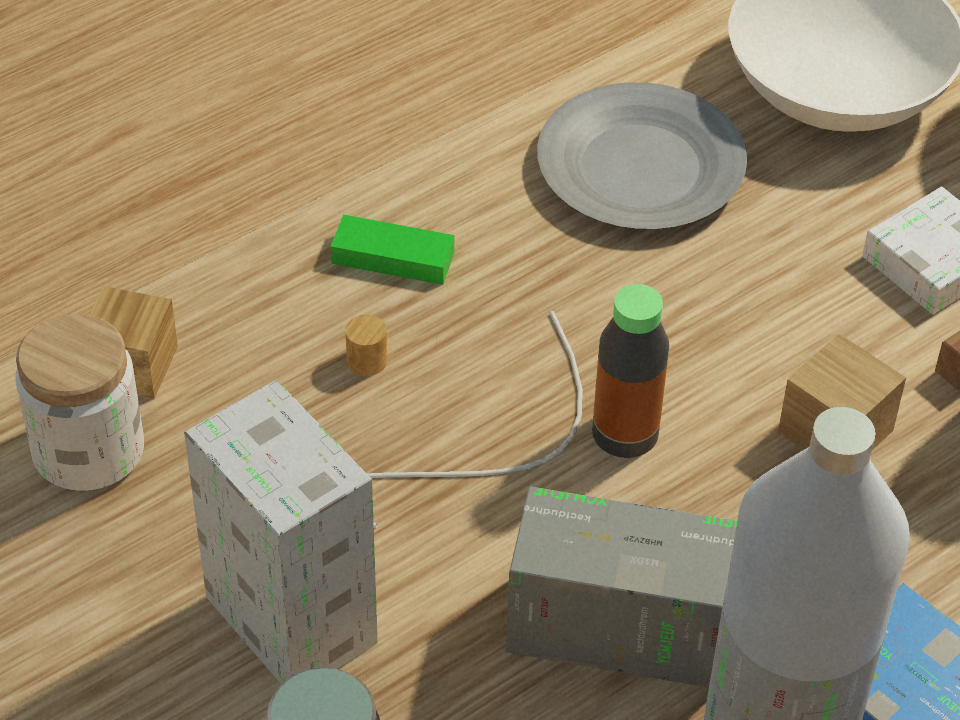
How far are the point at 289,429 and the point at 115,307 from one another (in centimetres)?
26.4

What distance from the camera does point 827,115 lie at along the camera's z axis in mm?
1630

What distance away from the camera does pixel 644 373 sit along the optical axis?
4.667 ft

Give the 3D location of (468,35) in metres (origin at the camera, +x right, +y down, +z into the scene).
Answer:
(-0.014, -0.388, 2.705)

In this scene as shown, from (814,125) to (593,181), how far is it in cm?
16.9

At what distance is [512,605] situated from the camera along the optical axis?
4.416ft

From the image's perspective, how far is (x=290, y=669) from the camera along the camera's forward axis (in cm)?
133.9

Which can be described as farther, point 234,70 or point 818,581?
point 234,70

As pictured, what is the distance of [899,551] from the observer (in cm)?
114.6

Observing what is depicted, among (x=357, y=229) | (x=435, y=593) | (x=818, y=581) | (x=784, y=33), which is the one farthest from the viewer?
(x=784, y=33)

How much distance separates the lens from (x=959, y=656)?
134.3 centimetres

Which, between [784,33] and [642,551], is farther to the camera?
[784,33]

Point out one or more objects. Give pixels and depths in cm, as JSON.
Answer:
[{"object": "bottle", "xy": [810, 582], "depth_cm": 113.3}]

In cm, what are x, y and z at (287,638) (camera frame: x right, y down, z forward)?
(-11.2, 16.2, 131.4)

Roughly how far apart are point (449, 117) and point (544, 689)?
1.334 metres

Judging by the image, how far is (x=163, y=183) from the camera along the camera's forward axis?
2535 millimetres

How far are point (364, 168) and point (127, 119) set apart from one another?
285 millimetres

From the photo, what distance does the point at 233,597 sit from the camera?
1.361 meters
